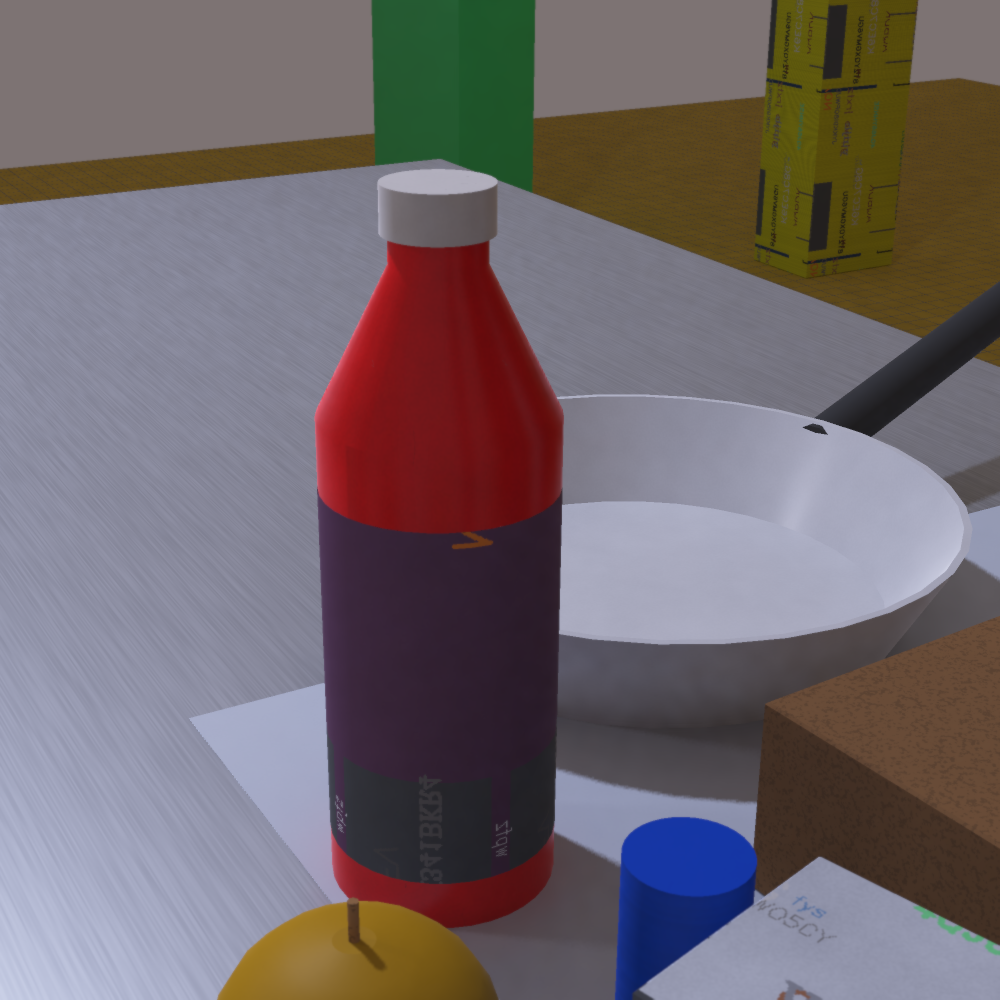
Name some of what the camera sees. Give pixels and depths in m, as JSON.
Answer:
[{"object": "pan", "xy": [748, 542], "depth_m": 0.690}]

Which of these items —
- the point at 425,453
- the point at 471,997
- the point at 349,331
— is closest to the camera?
the point at 471,997

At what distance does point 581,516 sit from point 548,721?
10.50 inches

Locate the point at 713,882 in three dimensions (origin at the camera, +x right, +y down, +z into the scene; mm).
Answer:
(46, 82, 349)

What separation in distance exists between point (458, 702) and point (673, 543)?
0.899ft

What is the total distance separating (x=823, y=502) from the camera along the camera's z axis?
696mm

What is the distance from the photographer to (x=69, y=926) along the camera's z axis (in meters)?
0.46

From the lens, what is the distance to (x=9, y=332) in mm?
971

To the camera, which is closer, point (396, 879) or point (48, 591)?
point (396, 879)

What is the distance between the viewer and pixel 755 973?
12.16 inches

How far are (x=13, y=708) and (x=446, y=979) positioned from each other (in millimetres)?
268

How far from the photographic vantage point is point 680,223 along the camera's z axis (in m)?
4.19

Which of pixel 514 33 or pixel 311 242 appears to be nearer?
pixel 311 242

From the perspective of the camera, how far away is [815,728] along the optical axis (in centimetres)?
43.9

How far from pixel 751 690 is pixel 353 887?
0.509 ft

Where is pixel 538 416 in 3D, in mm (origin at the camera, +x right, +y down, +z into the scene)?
(10, -21, 416)

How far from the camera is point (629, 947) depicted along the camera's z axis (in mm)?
359

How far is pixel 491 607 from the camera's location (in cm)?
42.2
